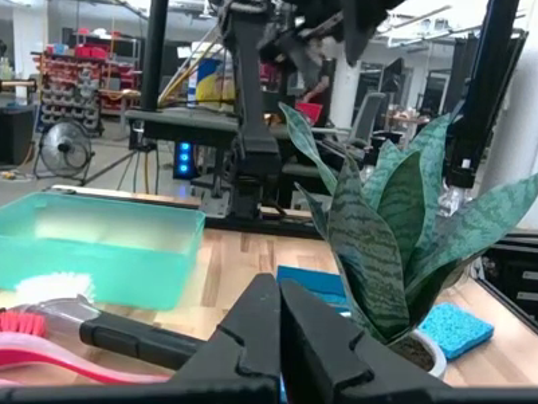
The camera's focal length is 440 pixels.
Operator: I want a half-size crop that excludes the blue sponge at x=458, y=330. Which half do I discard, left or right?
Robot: right
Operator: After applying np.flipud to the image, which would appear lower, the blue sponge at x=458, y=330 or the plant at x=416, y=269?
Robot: the plant
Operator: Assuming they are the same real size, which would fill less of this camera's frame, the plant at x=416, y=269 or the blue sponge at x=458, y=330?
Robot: the blue sponge
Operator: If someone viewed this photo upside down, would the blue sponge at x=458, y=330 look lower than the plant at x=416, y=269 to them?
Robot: no
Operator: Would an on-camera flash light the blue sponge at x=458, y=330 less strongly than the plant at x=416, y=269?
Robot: yes
